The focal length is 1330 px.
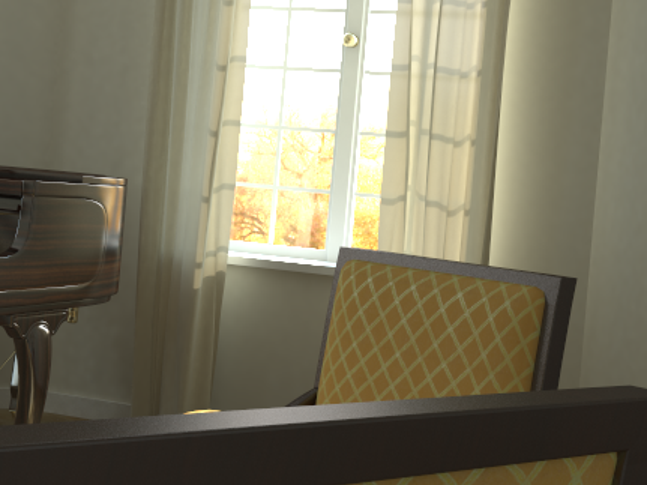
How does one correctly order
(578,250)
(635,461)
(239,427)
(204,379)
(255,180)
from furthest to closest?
(255,180) > (204,379) > (578,250) > (635,461) > (239,427)

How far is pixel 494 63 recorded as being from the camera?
18.4 feet

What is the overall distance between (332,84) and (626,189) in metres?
1.62

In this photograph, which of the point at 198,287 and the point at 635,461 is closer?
the point at 635,461

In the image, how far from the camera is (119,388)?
643 centimetres

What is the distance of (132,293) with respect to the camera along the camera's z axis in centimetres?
640

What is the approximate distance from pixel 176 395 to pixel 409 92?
1.72 meters

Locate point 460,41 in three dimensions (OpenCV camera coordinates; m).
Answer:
(0.58, -0.85, 5.60)

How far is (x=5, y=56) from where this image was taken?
6.44 m

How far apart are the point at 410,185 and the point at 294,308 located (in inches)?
31.5

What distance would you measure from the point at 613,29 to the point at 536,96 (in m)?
0.43

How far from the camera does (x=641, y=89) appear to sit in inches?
211

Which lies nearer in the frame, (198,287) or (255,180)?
(198,287)

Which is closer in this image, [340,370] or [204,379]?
[340,370]

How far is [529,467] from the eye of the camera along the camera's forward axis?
0.94m

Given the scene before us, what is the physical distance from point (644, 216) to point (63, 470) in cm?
483

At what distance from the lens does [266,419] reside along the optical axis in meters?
0.78

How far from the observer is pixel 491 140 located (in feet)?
18.5

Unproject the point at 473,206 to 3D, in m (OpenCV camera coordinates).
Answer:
(0.63, -0.15, 5.61)

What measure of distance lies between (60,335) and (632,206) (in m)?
2.86

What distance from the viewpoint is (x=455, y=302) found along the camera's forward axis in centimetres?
269

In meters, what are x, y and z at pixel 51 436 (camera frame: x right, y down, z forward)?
(-0.14, 0.10, 0.68)

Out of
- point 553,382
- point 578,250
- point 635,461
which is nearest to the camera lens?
point 635,461
